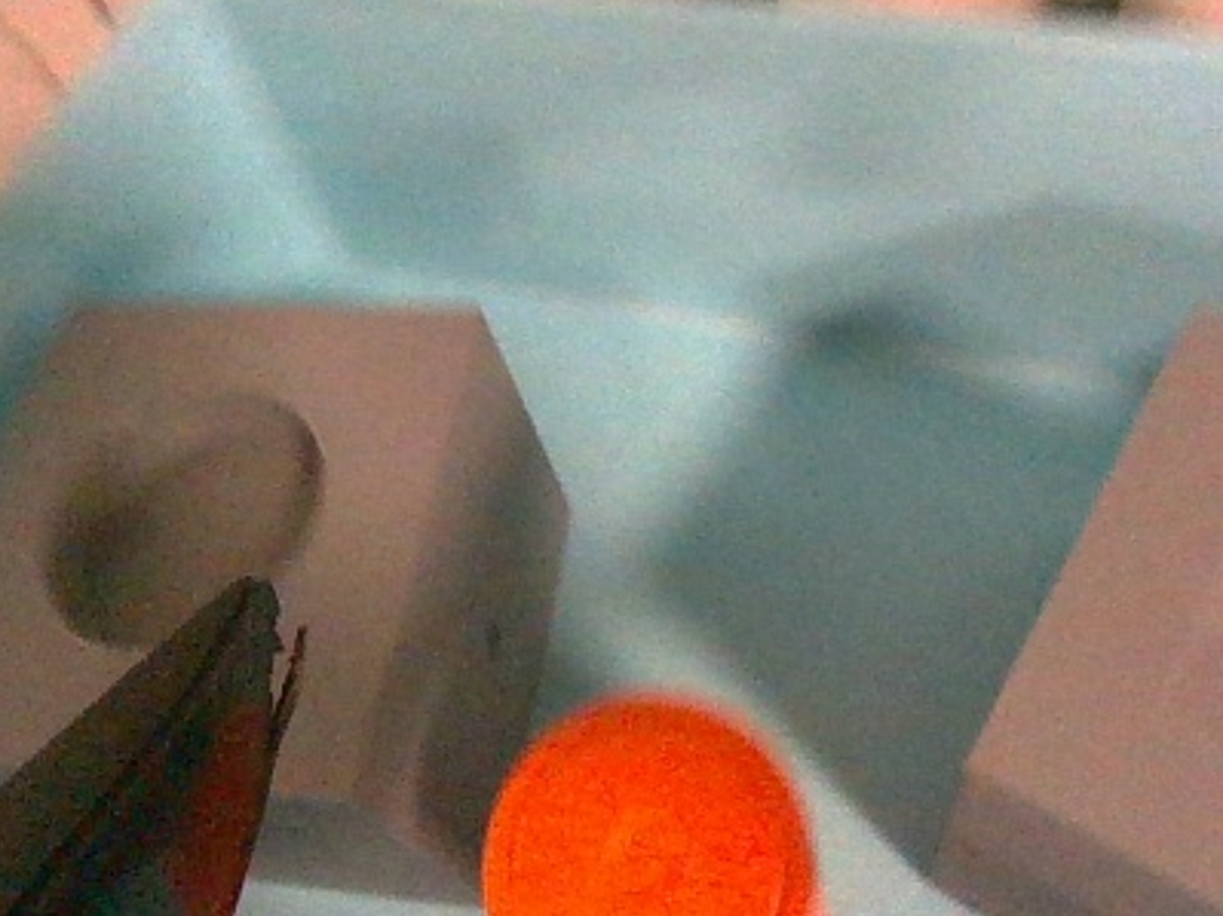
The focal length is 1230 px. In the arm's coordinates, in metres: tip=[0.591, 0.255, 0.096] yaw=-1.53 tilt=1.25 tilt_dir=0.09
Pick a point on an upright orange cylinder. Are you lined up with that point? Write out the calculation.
Upright orange cylinder: pixel (654, 868)
Going straight down, the gripper lands at: (772, 870)
Error right in the picture ~ -0.015 m
Error up in the picture ~ 0.001 m
Picture right, in the arm's axes = (cos(yaw), sin(yaw)) = (cos(-1.53), sin(-1.53)) = (0.041, -0.999)
Picture up, in the arm's axes = (-sin(yaw), cos(yaw)) = (0.999, 0.041)
Move = error right * picture right + error up * picture up = -0.015 * (0.041, -0.999) + 0.001 * (0.999, 0.041) = (0.000, 0.015) m
Goal = tip + move = (0.591, 0.255) + (0.000, 0.015) = (0.591, 0.270) m
Length of the move = sqrt(0.000**2 + 0.015**2) = 0.015 m
Lined up (within 0.02 m)? 0.015 < 0.02, so yes
